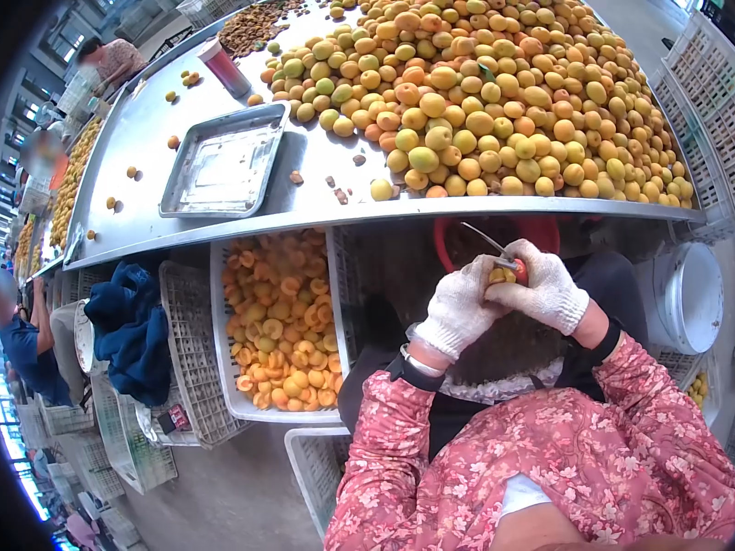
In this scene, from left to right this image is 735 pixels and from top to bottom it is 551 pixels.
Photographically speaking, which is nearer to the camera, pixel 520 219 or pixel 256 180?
pixel 256 180

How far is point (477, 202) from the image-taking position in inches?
15.68

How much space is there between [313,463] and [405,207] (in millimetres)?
659

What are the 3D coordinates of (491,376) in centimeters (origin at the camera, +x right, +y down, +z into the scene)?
(36.0, 30.1, 74.0)

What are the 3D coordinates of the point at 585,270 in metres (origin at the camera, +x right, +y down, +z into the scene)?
(0.385, -0.010, 0.391)

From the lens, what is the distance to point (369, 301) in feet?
2.71

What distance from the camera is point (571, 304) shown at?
0.25m

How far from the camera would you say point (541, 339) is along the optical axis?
0.73 m

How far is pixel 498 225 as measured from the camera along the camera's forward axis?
2.324 ft

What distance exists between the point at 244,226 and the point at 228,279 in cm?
31.1

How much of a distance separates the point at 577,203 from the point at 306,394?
0.68 meters

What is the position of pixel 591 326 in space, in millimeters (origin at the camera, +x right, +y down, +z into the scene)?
(254, 60, 243)

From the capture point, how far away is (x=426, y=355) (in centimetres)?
31.5

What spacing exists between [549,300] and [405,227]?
627 mm

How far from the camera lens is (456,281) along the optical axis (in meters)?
0.31

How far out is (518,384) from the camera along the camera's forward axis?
21.44 inches

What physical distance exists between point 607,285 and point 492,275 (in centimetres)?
24.0

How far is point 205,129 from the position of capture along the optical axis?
55.1cm

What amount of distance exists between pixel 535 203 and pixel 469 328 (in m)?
0.24
